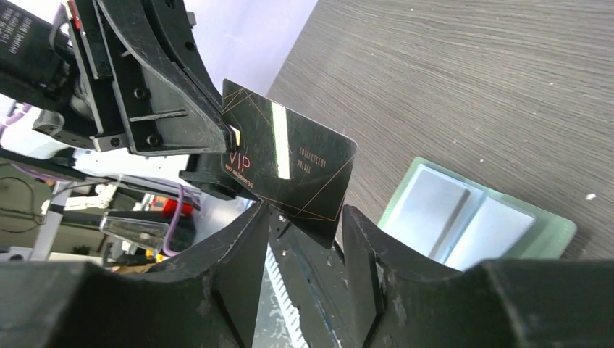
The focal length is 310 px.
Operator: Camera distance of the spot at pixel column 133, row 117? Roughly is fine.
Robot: The spot at pixel column 133, row 117 appears at a camera distance of 19 centimeters.
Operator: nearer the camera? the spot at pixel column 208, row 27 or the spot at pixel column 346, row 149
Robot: The spot at pixel column 208, row 27 and the spot at pixel column 346, row 149 differ in depth, and the closer of them is the spot at pixel column 346, row 149.
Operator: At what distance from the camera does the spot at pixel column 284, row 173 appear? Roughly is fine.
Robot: The spot at pixel column 284, row 173 is at a depth of 15 centimeters.
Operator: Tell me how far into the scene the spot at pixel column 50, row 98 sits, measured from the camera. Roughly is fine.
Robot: The camera is separated from the spot at pixel column 50, row 98 by 24 centimeters.
